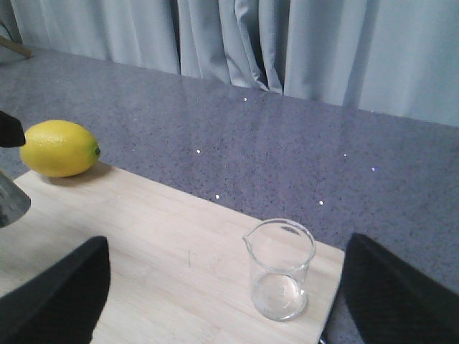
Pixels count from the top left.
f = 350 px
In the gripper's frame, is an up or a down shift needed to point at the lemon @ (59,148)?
You'd move down.

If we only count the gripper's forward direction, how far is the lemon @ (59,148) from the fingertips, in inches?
Still 10.5 in.

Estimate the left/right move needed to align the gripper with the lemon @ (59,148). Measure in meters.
Around 0.182 m to the left.

